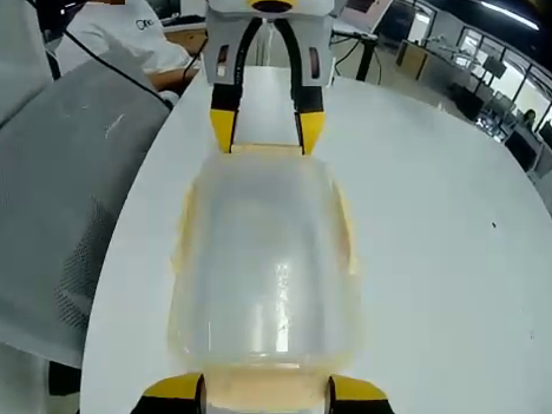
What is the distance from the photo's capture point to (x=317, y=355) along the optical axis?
0.560ft

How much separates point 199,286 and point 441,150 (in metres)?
0.546

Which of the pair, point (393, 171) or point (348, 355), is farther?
point (393, 171)

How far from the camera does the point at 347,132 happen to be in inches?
16.20

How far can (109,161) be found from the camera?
28.2 cm

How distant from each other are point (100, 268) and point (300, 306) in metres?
0.223

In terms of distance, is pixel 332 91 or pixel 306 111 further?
pixel 332 91

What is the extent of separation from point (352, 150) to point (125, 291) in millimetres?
362

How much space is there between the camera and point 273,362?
0.525 feet

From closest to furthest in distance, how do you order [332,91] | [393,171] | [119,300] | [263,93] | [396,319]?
1. [119,300]
2. [396,319]
3. [393,171]
4. [263,93]
5. [332,91]

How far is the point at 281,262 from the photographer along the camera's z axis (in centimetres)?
20.9

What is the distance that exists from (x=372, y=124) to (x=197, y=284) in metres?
0.433

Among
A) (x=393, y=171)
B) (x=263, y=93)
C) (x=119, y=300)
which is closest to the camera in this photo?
(x=119, y=300)

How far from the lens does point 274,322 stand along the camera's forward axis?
0.181 meters

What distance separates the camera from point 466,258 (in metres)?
0.273

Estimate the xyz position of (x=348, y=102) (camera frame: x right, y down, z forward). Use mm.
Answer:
(161, -240, 507)

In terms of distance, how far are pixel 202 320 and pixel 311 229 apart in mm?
126

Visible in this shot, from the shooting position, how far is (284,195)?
0.247 m

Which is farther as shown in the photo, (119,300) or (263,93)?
(263,93)

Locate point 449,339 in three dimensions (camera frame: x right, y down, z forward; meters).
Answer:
(0.199, 0.133, 0.198)

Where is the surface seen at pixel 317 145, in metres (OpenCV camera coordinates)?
(0.064, -0.095, 0.370)

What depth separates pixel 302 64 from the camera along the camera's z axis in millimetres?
173

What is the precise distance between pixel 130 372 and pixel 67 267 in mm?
130
